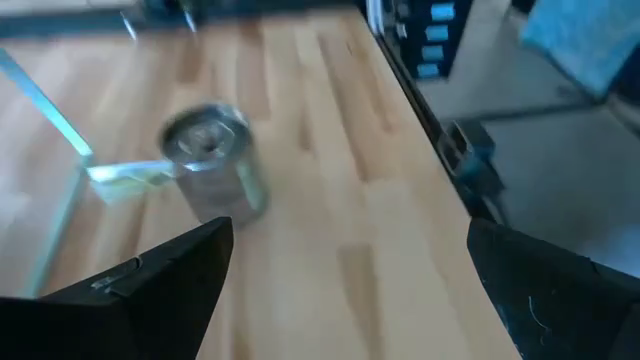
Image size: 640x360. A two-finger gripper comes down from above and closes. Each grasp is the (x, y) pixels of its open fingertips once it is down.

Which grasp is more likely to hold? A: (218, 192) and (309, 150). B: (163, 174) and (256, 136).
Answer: B

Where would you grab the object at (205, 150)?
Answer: [[165, 180], [262, 145]]

